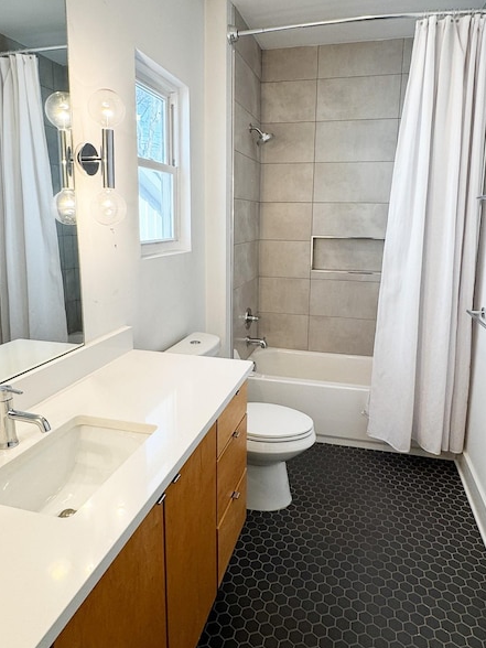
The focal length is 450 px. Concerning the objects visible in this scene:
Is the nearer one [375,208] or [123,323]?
[123,323]

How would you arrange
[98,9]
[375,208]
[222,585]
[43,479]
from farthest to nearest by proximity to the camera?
[375,208]
[222,585]
[98,9]
[43,479]

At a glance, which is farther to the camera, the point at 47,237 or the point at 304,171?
the point at 304,171

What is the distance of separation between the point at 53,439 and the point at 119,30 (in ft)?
4.77

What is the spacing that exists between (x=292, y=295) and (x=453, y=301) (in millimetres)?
1307

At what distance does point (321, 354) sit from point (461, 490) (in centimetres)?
133

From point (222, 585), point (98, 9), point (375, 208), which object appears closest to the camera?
point (98, 9)

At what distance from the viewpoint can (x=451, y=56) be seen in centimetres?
218

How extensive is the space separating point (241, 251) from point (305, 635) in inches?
80.7

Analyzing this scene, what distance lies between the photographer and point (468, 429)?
8.05 ft

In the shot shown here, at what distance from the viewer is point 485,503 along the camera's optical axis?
2.07 m

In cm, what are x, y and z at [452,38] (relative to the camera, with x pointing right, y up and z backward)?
(107, 147, -216)

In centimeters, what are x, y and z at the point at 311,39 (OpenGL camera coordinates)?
(47, 194, -288)

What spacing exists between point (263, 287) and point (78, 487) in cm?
241

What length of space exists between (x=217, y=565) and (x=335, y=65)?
3.08 metres

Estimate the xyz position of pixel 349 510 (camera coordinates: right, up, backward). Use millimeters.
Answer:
(520, -896, -2221)

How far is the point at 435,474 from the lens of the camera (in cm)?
254

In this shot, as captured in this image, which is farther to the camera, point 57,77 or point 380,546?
point 380,546

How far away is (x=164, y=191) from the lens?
2294 mm

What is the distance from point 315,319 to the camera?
3414 mm

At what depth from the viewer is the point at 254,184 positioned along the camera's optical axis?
311cm

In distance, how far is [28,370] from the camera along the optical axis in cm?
134

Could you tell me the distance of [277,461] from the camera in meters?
2.13
